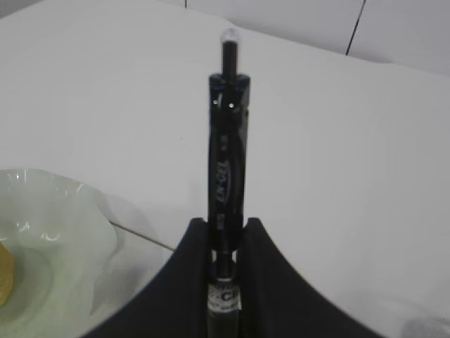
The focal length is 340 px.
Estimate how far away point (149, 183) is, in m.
0.45
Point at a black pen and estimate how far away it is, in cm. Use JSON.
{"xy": [228, 86], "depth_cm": 9.3}
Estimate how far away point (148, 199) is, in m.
0.43
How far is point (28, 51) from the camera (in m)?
0.65
